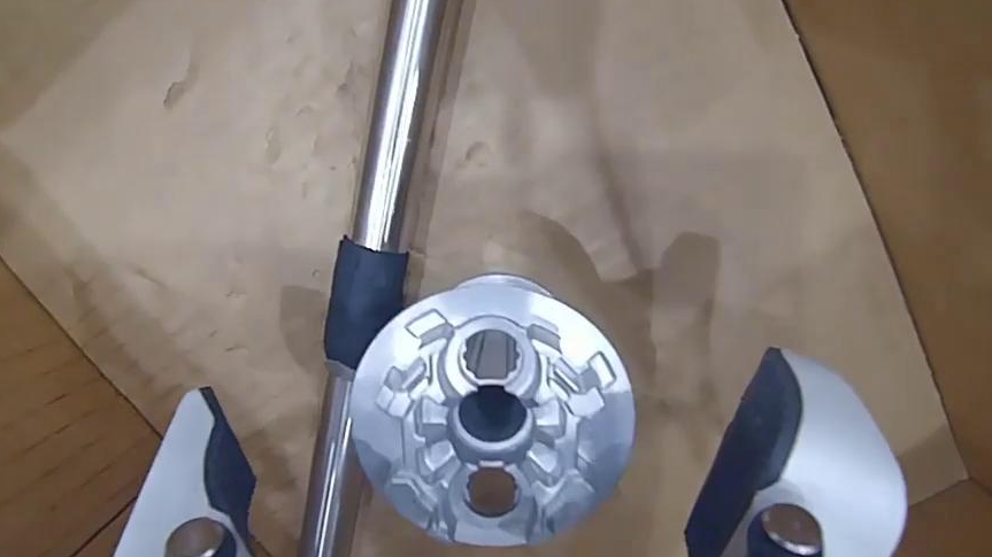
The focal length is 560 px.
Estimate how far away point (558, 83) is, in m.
0.143
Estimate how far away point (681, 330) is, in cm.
16.5
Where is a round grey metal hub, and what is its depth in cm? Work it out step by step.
Position in the image: (493, 402)
Endpoints: (401, 312), (585, 516)
Span in the image = sqrt((585 - 401)^2 + (516 - 312)^2) = 275 px
True span: about 5.8 cm
Depth = focal length * true span / span in the image = 560 * 5.8 / 275 = 11.8 cm
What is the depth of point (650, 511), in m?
0.185
